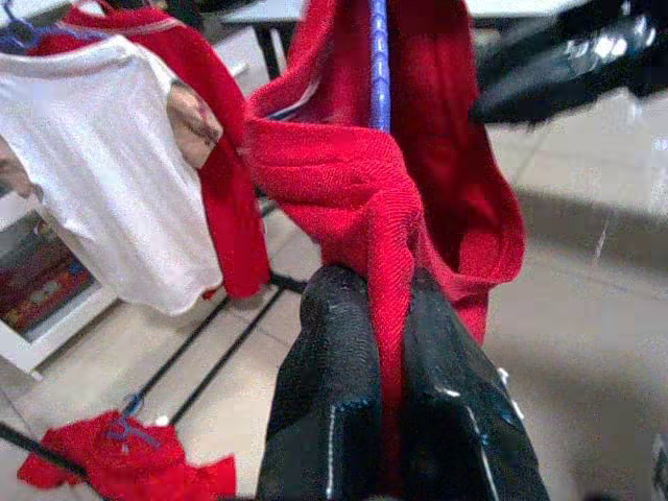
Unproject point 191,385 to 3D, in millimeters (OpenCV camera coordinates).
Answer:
(-363, 327, 1044)

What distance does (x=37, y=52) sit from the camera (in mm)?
663

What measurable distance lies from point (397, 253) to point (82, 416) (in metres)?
1.241

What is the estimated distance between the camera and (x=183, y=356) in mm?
1112

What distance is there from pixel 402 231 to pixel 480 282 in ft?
0.208

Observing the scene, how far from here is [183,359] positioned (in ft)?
3.622

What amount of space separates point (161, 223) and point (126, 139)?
7.15 inches

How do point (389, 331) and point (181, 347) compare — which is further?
point (181, 347)

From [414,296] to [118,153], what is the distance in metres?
0.833

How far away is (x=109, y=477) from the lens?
875 mm

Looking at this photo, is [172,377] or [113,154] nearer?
[113,154]

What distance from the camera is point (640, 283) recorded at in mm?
1024

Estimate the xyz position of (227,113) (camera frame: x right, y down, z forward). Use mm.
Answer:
(-215, -269, 815)

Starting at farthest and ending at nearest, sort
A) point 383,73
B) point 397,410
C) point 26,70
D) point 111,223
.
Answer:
point 111,223 → point 26,70 → point 383,73 → point 397,410

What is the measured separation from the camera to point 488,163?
17.5 centimetres

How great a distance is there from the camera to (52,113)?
0.697m

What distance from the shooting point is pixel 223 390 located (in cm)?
101.7

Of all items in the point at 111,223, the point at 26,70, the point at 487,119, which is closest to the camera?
the point at 487,119

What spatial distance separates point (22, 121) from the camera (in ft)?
2.284

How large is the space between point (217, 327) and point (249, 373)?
188 millimetres

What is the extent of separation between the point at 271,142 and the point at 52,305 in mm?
1365

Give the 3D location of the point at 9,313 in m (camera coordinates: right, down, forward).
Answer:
(-0.893, 0.164, 1.148)

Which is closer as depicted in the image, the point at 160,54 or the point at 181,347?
the point at 160,54
